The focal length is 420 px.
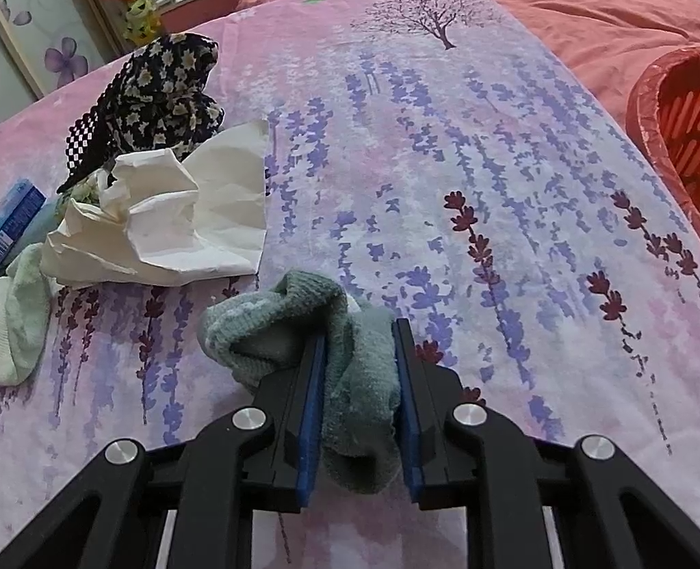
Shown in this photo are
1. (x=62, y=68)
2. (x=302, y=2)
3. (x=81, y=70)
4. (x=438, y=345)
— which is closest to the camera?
(x=438, y=345)

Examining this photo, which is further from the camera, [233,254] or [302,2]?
[302,2]

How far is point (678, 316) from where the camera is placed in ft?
0.36

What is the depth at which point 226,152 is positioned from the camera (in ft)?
0.57

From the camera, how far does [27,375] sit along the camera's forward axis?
146 millimetres

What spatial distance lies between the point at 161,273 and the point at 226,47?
238 millimetres

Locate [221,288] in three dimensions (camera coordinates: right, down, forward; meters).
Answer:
(-0.049, 0.002, 0.155)

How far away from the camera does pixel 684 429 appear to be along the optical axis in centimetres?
9.1

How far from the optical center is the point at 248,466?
0.228ft

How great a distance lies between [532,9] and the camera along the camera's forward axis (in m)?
0.73

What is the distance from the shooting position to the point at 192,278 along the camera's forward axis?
14.2cm

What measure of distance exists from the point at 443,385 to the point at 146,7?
218.6cm

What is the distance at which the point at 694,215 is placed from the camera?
13.4 cm

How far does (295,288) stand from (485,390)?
61 millimetres

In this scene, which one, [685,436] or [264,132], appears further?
[264,132]

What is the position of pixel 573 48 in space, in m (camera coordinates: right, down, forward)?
(0.420, -0.431, 0.620)

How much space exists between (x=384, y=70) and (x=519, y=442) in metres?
0.21

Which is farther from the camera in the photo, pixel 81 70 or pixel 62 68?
pixel 81 70

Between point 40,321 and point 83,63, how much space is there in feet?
6.68

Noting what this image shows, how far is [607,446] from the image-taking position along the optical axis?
2.49 inches

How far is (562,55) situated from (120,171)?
0.76 m

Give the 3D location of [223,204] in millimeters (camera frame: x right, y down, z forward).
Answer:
(-54, -33, 173)

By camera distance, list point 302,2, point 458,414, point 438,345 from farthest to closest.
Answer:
point 302,2 → point 438,345 → point 458,414
